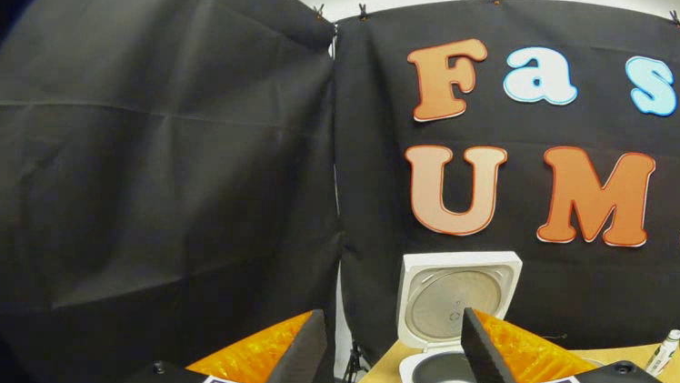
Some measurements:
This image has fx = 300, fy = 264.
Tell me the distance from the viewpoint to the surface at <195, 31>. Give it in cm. 56 centimetres
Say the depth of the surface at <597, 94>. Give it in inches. 22 inches
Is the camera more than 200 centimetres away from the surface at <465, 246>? No
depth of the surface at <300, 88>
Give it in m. 0.93 metres
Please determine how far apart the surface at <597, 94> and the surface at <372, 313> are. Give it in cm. 118 centimetres
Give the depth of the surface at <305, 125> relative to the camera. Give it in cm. 95 centimetres
